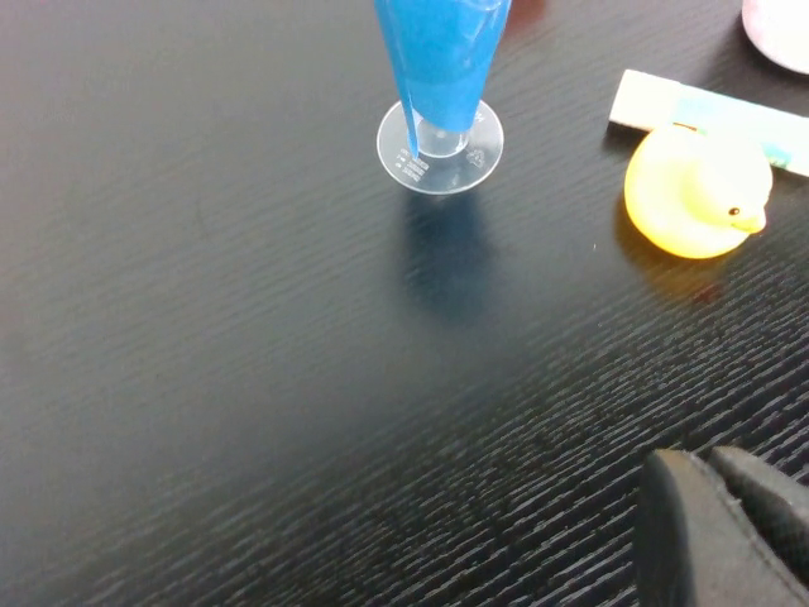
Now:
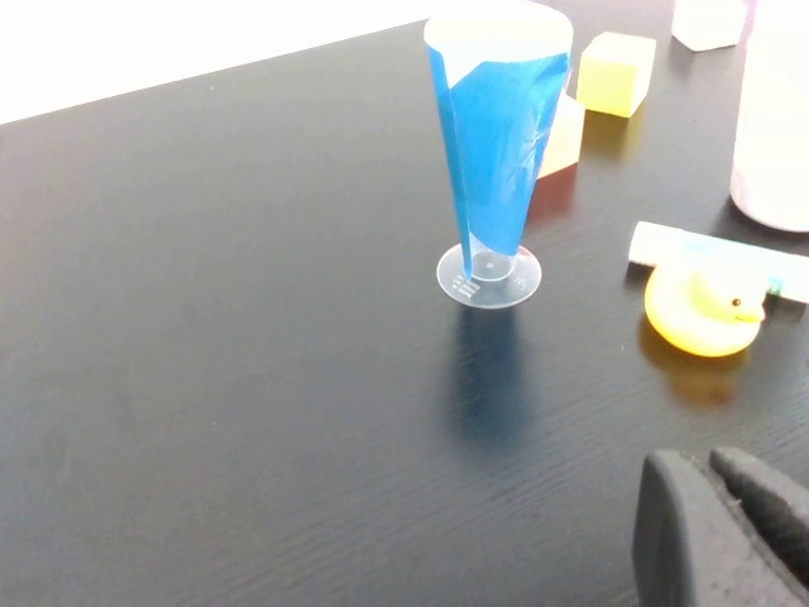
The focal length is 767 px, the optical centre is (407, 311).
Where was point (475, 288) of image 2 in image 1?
[424, 168]
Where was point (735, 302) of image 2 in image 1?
[732, 212]
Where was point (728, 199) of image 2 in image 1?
[737, 19]
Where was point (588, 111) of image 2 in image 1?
out of view
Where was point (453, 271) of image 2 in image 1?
[396, 141]
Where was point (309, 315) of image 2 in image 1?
[225, 210]
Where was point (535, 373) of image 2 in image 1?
[493, 286]
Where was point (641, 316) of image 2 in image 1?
[619, 203]
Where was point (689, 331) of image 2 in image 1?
[675, 233]
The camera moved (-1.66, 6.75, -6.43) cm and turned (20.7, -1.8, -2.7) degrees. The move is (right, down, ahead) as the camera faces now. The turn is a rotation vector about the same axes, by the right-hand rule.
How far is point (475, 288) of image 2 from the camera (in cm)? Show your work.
In image 1: (424, 168)
Lens distortion: small
Corrected for the turn = (424, 168) rotated by (-20.7, 1.8, 2.7) degrees = (448, 450)
Parallax in y = 450 - 288 = 162 px
Pixels from centre = 450 - 311 = 139 px
Depth = (focal length * move down - pixels from centre * move ahead) / parallax = (767 * 6.75 - 139 * (-6.43)) / 162 = (5177.25 - (-893.77)) / 162 = 6071.02 / 162 = 37.5 cm
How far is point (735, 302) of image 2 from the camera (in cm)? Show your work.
In image 1: (732, 212)
Lens distortion: small
Corrected for the turn = (732, 212) rotated by (-20.7, 1.8, 2.7) degrees = (767, 510)
Parallax in y = 510 - 302 = 208 px
Pixels from centre = 510 - 311 = 199 px
Depth = (focal length * move down - pixels from centre * move ahead) / parallax = (767 * 6.75 - 199 * (-6.43)) / 208 = (5177.25 - (-1279.57)) / 208 = 6456.82 / 208 = 31.0 cm
